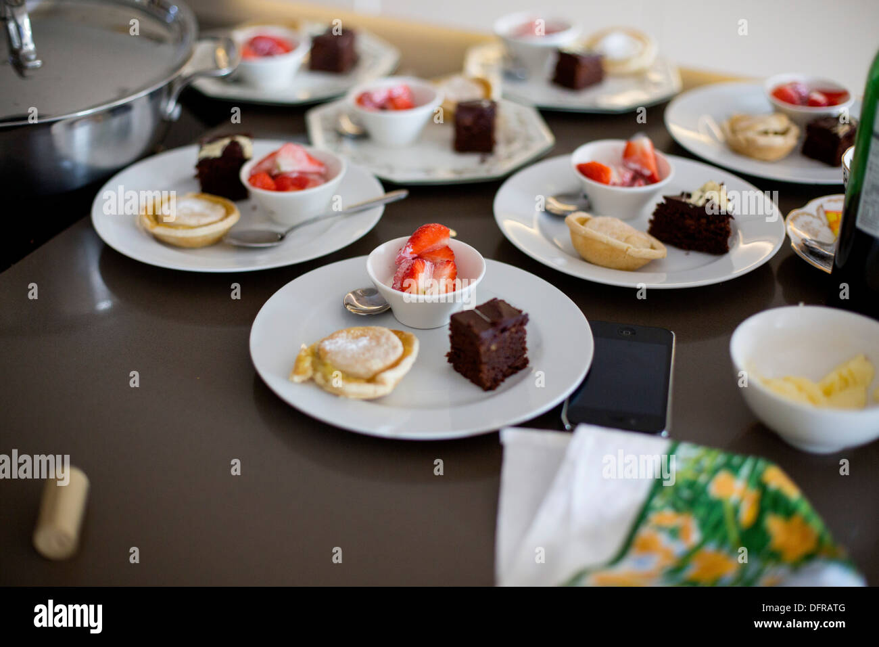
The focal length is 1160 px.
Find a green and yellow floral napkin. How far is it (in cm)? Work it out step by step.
Location: (654, 515)
Edges: (501, 497), (844, 552)
Size in the image = √((844 - 501)² + (552 - 497)²) = 347 px
True size ≈ 16.7 cm
Depth = focal length × true size / size in the image = 1160 × 16.7 / 347 = 55.8 cm
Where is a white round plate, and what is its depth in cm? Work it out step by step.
Location: (430, 372)
Edges: (251, 348), (588, 365)
Size in the image = √((588 - 251)² + (365 - 348)²) = 337 px
True size ≈ 19.5 cm
Depth = focal length × true size / size in the image = 1160 × 19.5 / 337 = 67.1 cm
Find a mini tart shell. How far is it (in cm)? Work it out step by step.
Location: (350, 383)
Edges: (289, 377), (412, 367)
Size in the image = √((412 - 289)² + (377 - 367)²) = 123 px
True size ≈ 6.9 cm
Depth = focal length × true size / size in the image = 1160 × 6.9 / 123 = 65.1 cm
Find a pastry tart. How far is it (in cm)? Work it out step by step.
Location: (358, 361)
Edges: (290, 372), (418, 353)
Size in the image = √((418 - 290)² + (372 - 353)²) = 129 px
True size ≈ 7.3 cm
Depth = focal length × true size / size in the image = 1160 × 7.3 / 129 = 65.6 cm
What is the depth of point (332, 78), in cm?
107.6
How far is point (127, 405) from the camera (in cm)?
67.1
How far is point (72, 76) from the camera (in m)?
0.818
